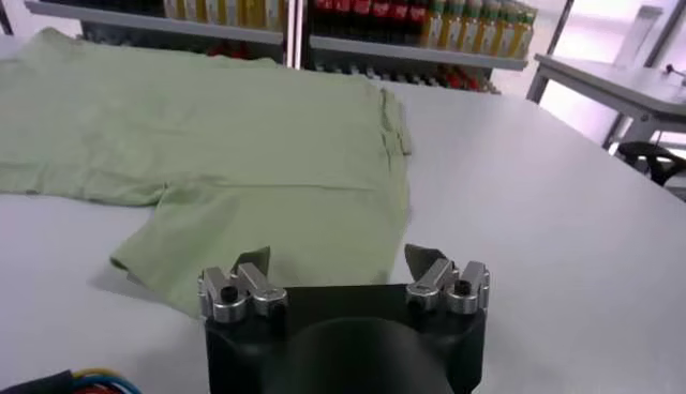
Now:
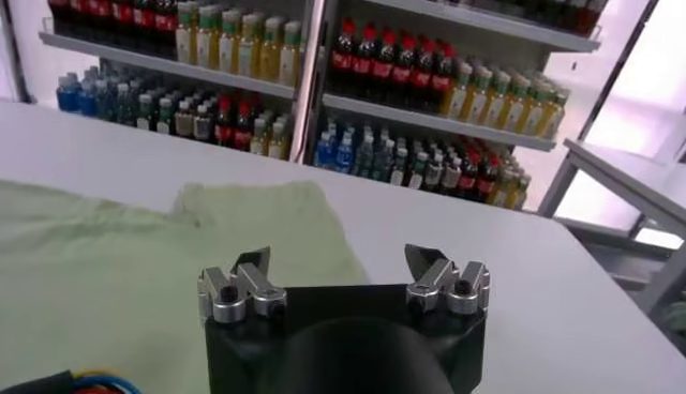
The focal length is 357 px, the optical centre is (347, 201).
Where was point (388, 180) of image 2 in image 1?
hidden
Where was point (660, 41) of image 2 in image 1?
out of view
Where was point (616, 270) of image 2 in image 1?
hidden
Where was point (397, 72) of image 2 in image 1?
[376, 7]
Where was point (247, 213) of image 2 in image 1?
[288, 99]
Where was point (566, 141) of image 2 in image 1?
[536, 56]
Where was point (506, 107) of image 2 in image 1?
[480, 32]
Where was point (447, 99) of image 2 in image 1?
[425, 29]
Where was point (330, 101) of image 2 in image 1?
[317, 42]
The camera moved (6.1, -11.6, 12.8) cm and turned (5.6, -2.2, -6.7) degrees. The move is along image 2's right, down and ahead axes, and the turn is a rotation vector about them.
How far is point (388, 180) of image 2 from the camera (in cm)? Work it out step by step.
In image 1: hidden, so can't triangulate
Estimated depth ≈ 140.4 cm
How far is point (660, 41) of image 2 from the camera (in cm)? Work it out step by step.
In image 1: out of view, so can't triangulate
Estimated depth ≈ 164.4 cm
